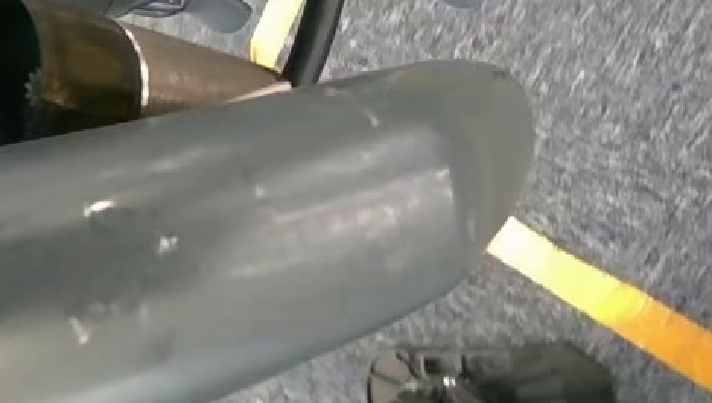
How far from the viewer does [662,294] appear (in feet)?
2.061

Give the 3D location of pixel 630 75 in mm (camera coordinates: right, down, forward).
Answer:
(260, -121, 628)

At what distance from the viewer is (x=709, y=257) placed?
0.612 meters

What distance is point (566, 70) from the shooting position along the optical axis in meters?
0.649

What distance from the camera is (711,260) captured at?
61.1 cm

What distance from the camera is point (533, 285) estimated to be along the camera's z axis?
67.2cm

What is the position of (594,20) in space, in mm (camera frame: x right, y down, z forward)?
(232, -177, 638)

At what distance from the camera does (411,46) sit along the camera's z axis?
713mm

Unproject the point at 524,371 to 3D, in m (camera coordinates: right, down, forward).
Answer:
(0.161, 0.163, 0.659)

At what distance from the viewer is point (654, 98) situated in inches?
24.46

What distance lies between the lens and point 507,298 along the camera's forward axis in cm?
68.3

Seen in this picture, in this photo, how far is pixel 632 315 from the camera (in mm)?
639
